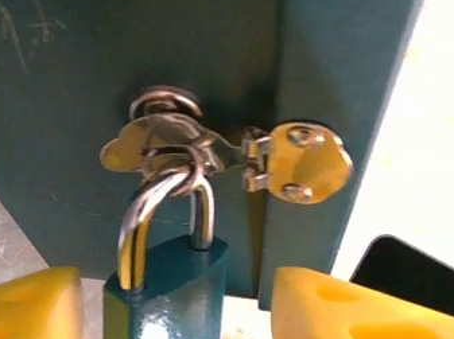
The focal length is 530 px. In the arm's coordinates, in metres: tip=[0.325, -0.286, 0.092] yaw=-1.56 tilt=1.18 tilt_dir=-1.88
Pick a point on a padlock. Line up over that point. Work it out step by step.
Padlock: pixel (166, 308)
Where the gripper would land: (176, 292)
Offset right in the picture ≈ -0.008 m
Offset up in the picture ≈ 0.010 m, after correcting for the viewing angle (in raw pixels, the point is below the landing spot)
Picture right, in the arm's axes = (cos(yaw), sin(yaw)) = (cos(-1.56), sin(-1.56)) = (0.011, -1.000)
Picture up, in the arm's axes = (-sin(yaw), cos(yaw)) = (1.000, 0.011)
Move = offset right × picture right + offset up × picture up = -0.008 × (0.011, -1.000) + 0.010 × (1.000, 0.011) = (0.010, 0.008) m
New position = tip + move = (0.325, -0.286) + (0.010, 0.008) = (0.335, -0.278) m
Distance to move = √(0.010² + 0.008²) = 0.013 m
Lined up before moving (within 0.02 m)? 0.013 < 0.02, so yes
